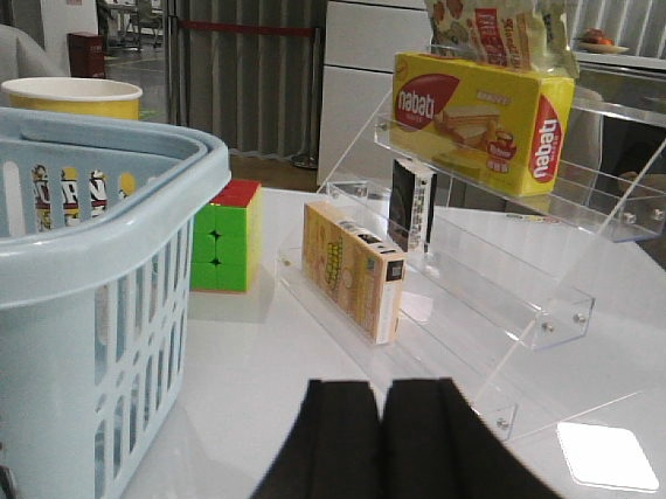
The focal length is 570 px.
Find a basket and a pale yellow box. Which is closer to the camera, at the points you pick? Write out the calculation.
Basket: at (95, 275), depth ≈ 20.4 cm
Pale yellow box: at (484, 122), depth ≈ 47.4 cm
Depths: 20.4 < 47.4
Closer to the camera: basket
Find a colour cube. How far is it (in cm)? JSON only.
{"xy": [227, 242], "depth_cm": 55.0}
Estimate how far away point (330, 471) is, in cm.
8.5
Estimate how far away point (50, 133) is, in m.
0.378
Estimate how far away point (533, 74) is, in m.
0.442
